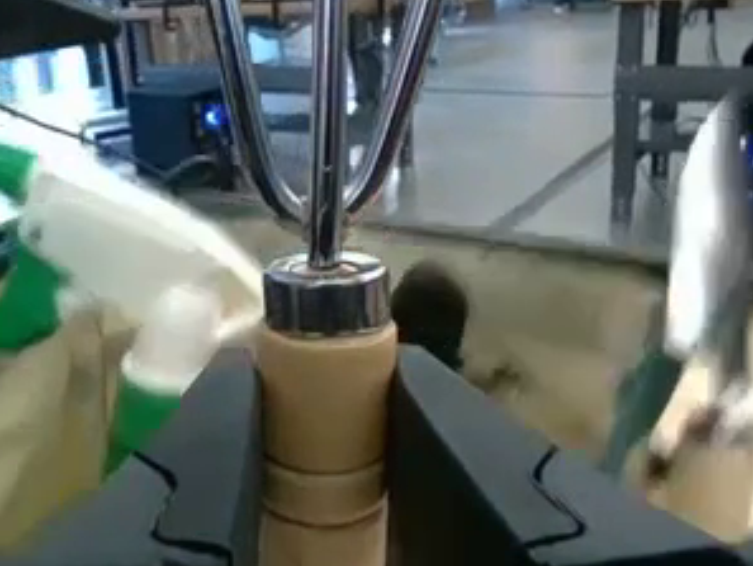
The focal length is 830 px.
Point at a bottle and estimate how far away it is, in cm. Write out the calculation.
Position in the image: (178, 333)
Edge pixels: (110, 440), (209, 290)
Size in the image = √((209 - 110)² + (440 - 290)²) = 180 px
True size ≈ 4.6 cm
Depth = focal length × true size / size in the image = 830 × 4.6 / 180 = 21.2 cm
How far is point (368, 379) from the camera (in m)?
0.10
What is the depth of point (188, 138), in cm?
370.3
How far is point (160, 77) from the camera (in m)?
3.84
